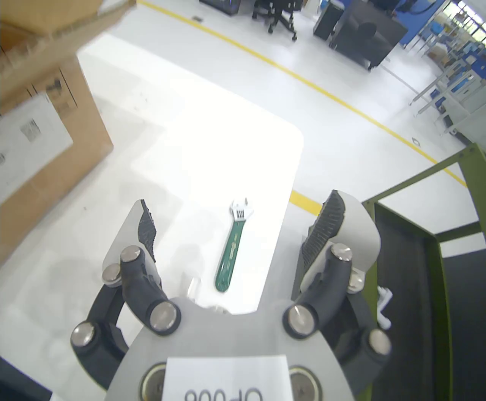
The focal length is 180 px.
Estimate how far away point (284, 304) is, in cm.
6.1
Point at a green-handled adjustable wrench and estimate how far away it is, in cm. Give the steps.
Pixel: (231, 247)
Edge pixels: (223, 292), (243, 198)
Size in pixels = sqrt((243 - 223)^2 + (292 - 198)^2) = 96 px
Actual size: about 15.6 cm
Depth = focal length * actual size / size in pixels = 180 * 15.6 / 96 = 29.2 cm
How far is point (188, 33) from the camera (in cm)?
166.1
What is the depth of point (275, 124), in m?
0.45
